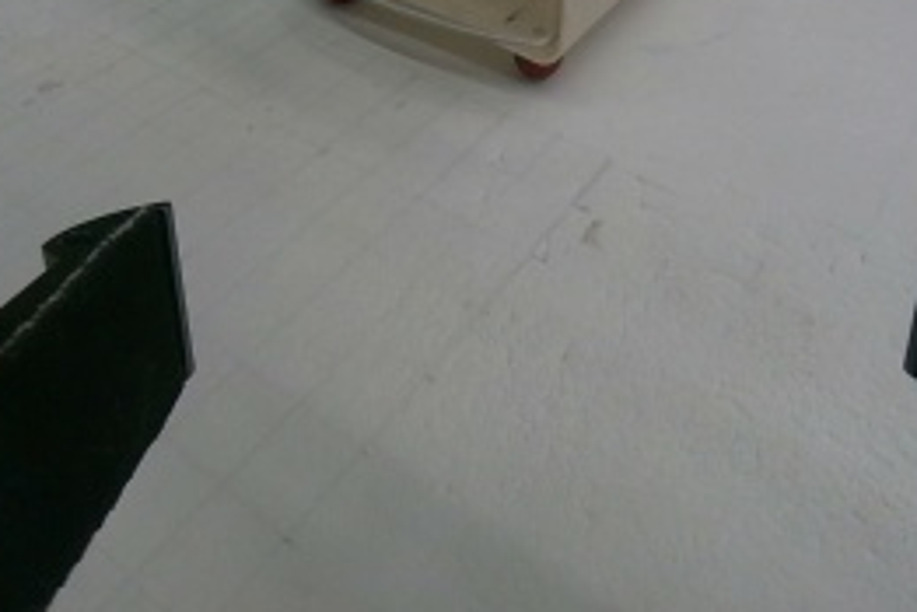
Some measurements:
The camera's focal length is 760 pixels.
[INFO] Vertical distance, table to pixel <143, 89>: 0 cm.
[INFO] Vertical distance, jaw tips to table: 7 cm.
